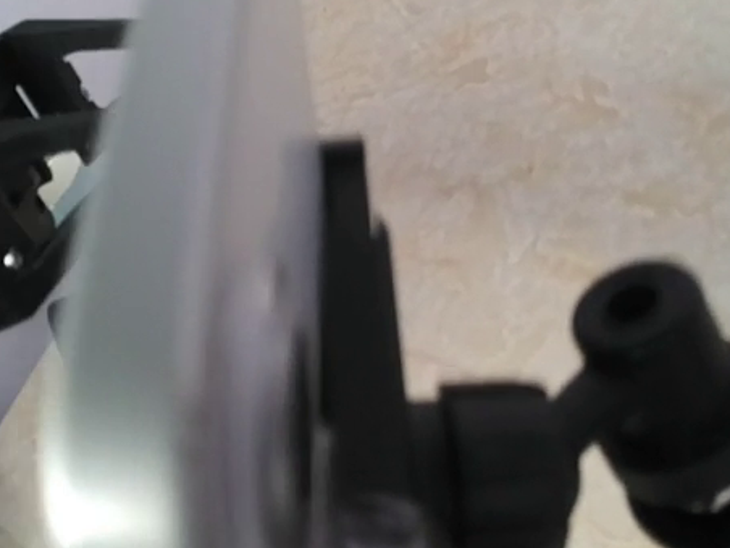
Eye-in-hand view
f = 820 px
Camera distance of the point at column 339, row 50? 28.6 in.
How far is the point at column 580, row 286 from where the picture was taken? 17.2 in.
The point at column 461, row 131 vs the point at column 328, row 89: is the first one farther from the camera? No.
